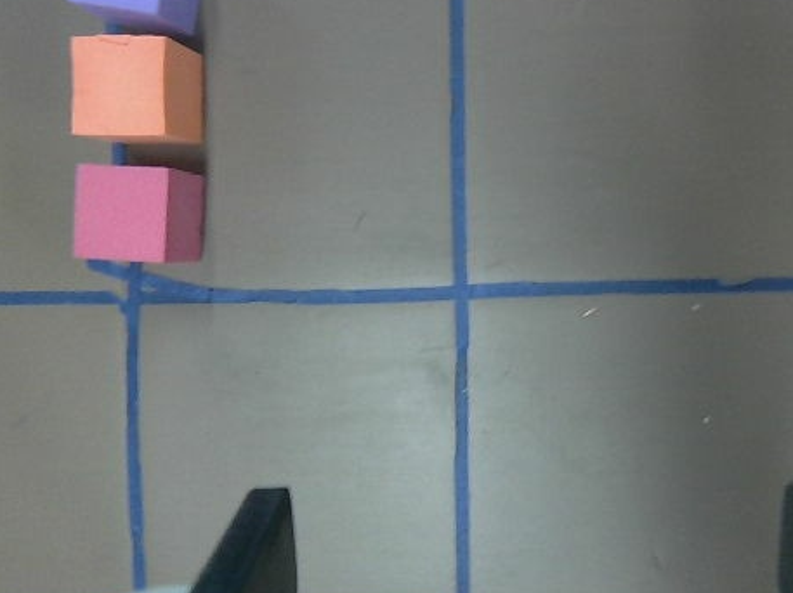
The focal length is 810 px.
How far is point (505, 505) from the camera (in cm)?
57.3
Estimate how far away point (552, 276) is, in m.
0.554
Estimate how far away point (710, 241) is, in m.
0.544
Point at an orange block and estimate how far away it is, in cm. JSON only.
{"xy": [137, 82], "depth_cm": 50.1}
